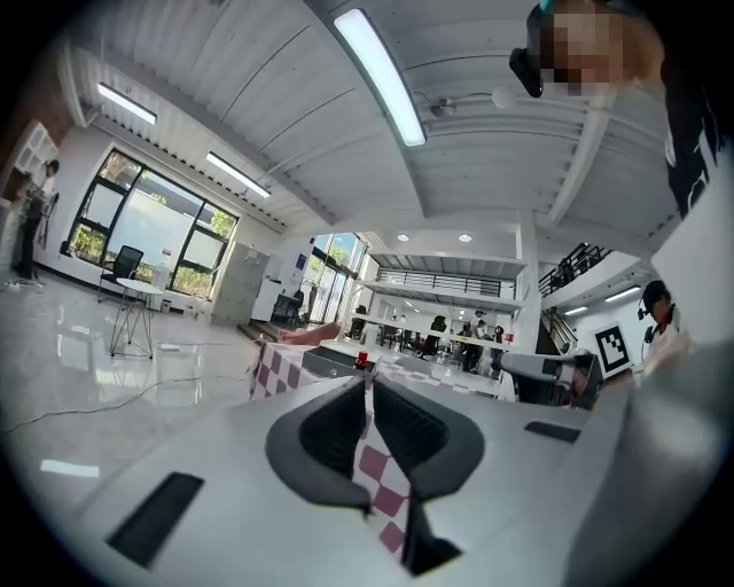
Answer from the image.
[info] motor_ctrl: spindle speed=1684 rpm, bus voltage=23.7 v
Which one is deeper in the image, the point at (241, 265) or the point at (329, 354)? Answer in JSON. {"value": "point at (241, 265)"}
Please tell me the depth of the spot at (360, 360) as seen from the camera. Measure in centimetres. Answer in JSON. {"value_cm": 54.7}
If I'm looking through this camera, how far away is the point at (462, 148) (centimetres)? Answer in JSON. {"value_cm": 140.5}
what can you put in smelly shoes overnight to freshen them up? some baking soda
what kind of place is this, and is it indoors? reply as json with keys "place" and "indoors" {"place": "open workspace or lab", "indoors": true}
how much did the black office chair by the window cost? can't tell from a photo
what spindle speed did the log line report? the log reported a spindle speed of 1684 rpm.
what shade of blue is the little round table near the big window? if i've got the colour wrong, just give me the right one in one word white
